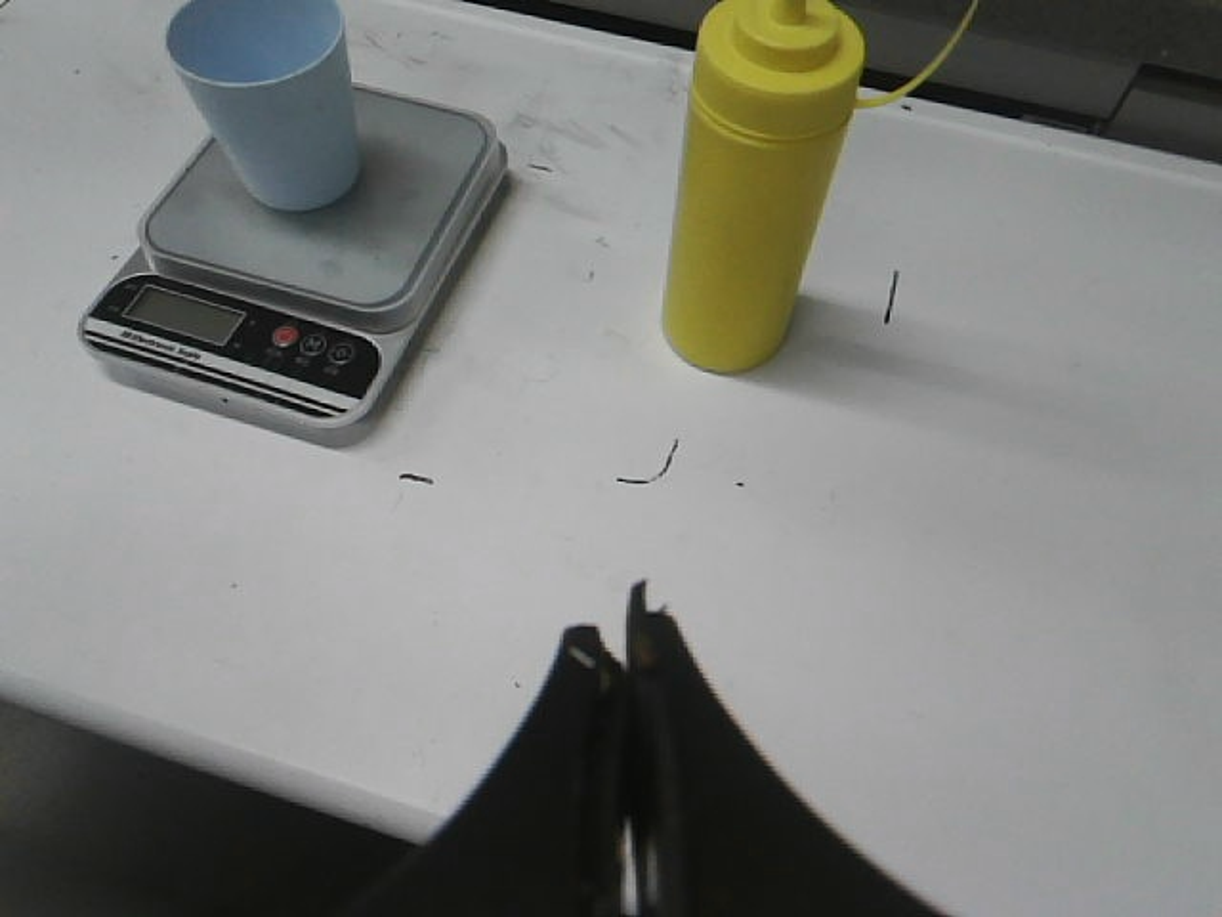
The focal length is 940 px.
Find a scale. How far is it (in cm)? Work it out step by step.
Location: (277, 319)
Opposite edges: (173, 184), (431, 317)
Apparent span = √((431 - 173)² + (317 - 184)²) = 290 px
Physical span ≈ 14.5 cm
Distance from the camera = focal length · physical span / apparent span = 940 · 14.5 / 290 = 47.0 cm
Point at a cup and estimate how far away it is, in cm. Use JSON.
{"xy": [260, 65], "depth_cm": 44.1}
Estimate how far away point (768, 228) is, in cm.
37.9
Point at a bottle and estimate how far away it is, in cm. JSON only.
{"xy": [778, 62], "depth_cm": 32.9}
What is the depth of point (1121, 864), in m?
0.35
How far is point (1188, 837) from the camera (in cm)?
35.3
